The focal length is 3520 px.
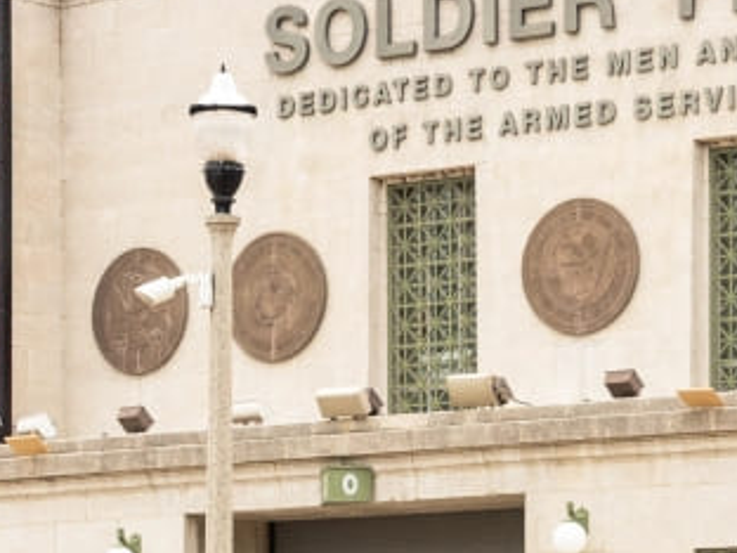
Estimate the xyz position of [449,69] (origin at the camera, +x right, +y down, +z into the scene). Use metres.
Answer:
(0.87, -2.19, 37.39)

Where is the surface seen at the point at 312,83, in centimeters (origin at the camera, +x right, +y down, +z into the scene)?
(-60, -210, 3851)

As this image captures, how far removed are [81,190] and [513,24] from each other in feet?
21.3

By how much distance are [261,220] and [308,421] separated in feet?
10.9

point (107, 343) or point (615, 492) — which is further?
point (107, 343)

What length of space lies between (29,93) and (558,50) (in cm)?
720

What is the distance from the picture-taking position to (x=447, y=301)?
37.8 meters

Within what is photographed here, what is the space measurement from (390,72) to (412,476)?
5.55m

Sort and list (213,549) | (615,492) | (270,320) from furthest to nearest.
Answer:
(270,320) > (615,492) > (213,549)

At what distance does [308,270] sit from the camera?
3841cm

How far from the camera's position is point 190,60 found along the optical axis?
39702mm

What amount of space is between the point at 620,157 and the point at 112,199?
23.3ft

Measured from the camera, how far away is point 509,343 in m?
36.8

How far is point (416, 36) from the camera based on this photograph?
37.6 metres

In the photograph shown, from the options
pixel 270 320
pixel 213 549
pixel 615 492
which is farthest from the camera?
pixel 270 320

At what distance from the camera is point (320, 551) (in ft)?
120

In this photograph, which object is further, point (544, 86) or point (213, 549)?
point (544, 86)

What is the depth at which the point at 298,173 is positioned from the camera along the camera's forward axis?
1521 inches

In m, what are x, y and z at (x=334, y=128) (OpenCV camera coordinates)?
(-0.37, -1.60, 38.27)

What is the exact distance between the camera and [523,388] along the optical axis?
36641mm

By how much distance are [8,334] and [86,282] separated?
1.19m

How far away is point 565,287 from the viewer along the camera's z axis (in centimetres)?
3642
